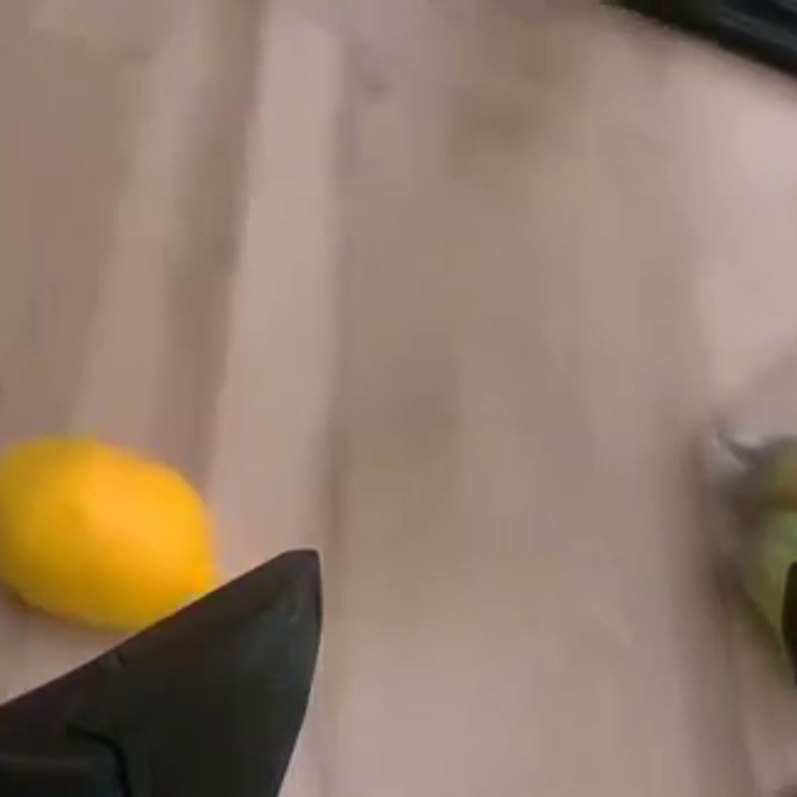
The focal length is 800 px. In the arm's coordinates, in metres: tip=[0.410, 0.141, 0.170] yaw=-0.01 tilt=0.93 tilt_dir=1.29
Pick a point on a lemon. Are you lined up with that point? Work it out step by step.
Lemon: at (94, 529)
Where the gripper would land if lowered straight down: (331, 771)
Offset right in the picture: about -0.079 m
Offset up in the picture: about 0.050 m
Picture right, in the arm's axes = (cos(yaw), sin(yaw)) = (cos(-0.01), sin(-0.01)) = (1.000, -0.010)
Picture up, in the arm's axes = (-sin(yaw), cos(yaw)) = (0.010, 1.000)
Move = offset right * picture right + offset up * picture up = -0.079 * (1.000, -0.010) + 0.050 * (0.010, 1.000) = (-0.079, 0.051) m
Target = tip + move = (0.410, 0.141) + (-0.079, 0.051) = (0.331, 0.192) m
Distance to move = sqrt((-0.079)^2 + 0.051^2) = 0.094 m
Lined up (within 0.02 m)? 0.094 >= 0.02, so no
